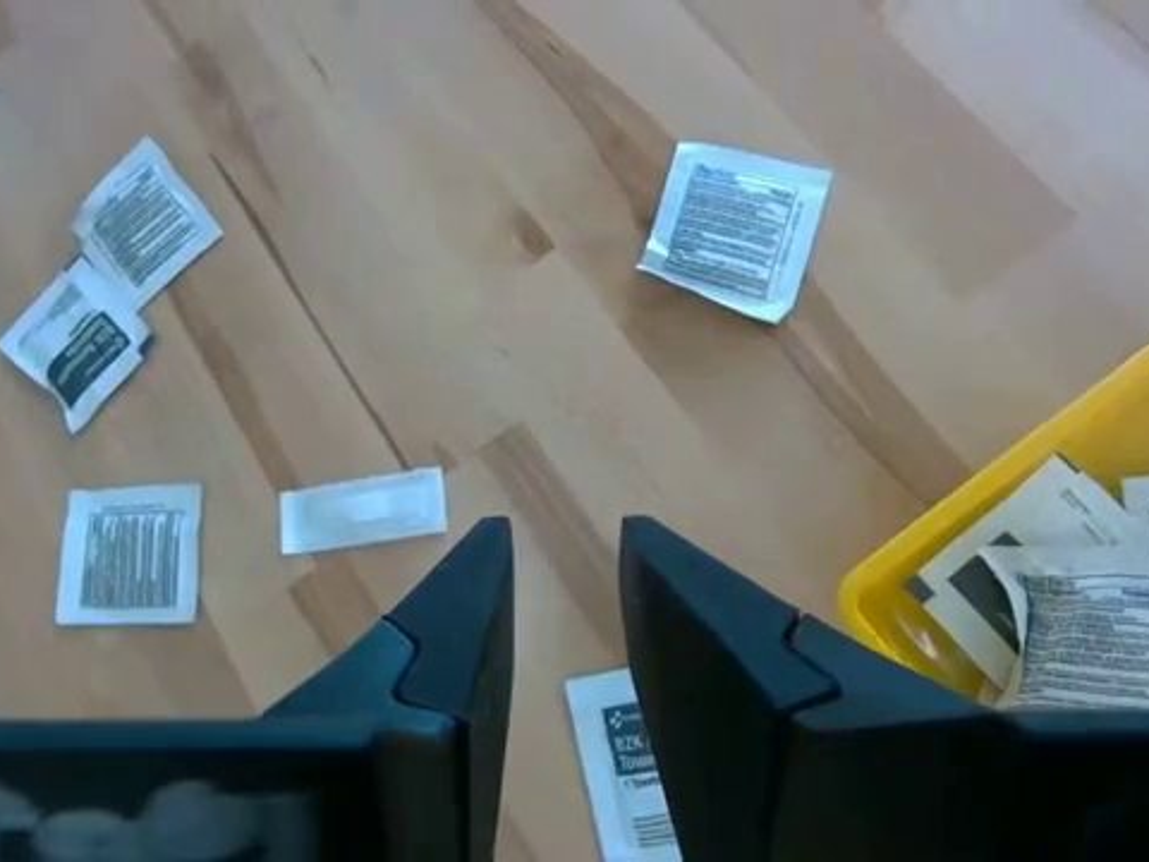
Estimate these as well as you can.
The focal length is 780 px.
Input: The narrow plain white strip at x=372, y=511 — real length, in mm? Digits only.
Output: 60
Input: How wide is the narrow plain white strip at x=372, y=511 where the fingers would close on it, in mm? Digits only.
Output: 22
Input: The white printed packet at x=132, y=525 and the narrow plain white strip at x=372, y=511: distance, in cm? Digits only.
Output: 9
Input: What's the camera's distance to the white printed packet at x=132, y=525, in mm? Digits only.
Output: 287
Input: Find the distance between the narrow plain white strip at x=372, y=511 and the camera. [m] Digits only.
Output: 0.27
